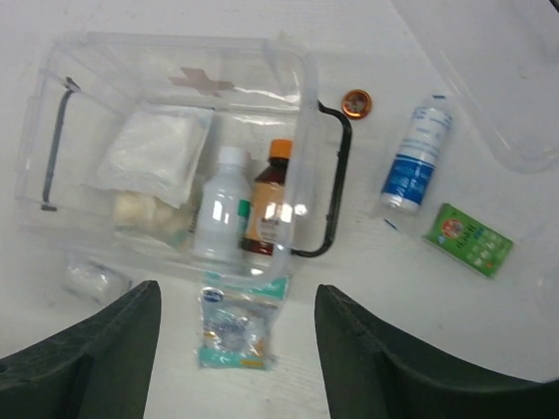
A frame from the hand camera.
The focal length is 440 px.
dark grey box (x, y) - No dark grey box in view
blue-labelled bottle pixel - (416, 161)
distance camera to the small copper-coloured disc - 384 mm
